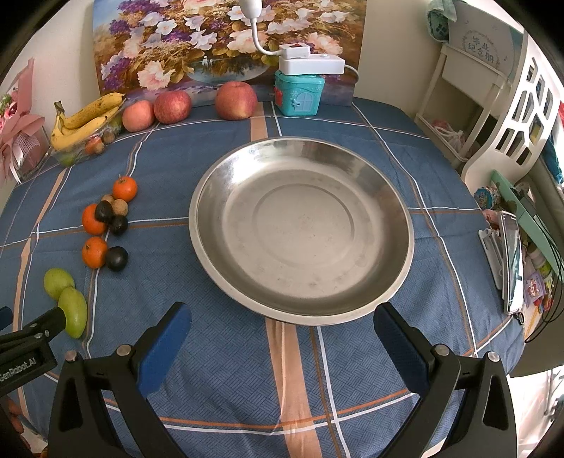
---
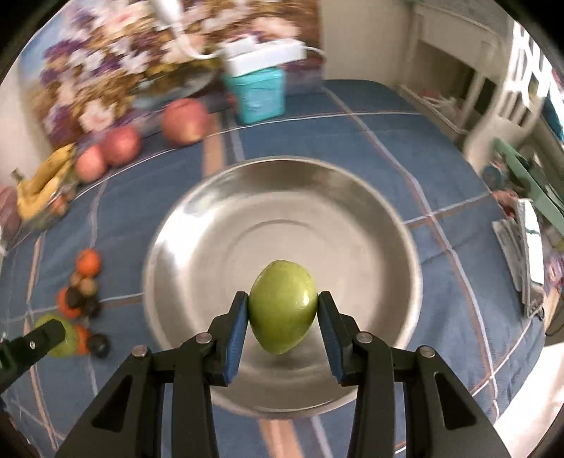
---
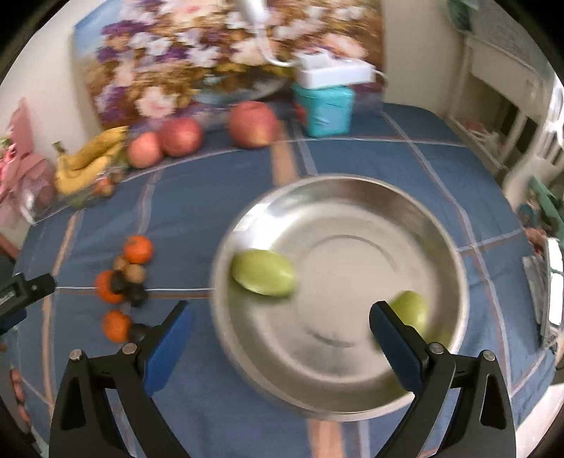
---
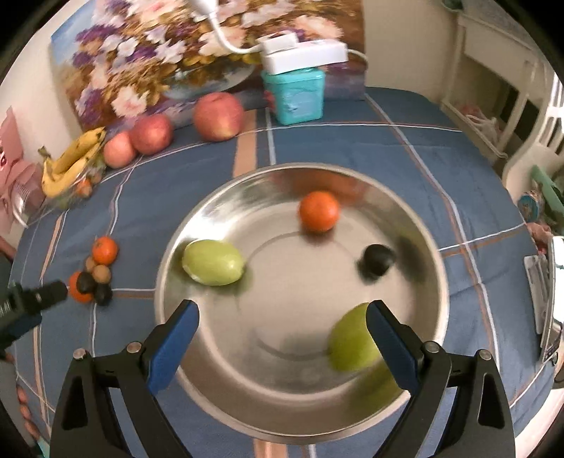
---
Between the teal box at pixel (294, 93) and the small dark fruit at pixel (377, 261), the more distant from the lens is the teal box.
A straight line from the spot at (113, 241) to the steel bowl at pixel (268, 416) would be 9.9 inches long.
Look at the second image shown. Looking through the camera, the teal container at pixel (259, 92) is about 10.1 inches away.
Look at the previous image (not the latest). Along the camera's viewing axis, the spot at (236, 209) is 9.8 inches out.
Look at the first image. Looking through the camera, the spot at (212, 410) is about 5.1 inches away.
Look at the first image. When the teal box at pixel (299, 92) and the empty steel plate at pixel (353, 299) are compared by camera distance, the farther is the teal box.
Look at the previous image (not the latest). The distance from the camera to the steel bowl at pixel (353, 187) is 8.9 inches.
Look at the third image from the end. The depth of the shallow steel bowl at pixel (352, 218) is 8.3 inches.
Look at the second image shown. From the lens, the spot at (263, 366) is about 6.3 inches away.
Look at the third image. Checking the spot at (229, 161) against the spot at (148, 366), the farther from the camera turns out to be the spot at (229, 161).
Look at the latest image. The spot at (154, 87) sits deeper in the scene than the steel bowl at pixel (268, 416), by 5.8 inches.
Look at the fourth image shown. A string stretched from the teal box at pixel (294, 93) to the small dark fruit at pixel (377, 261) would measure 9.5 inches.
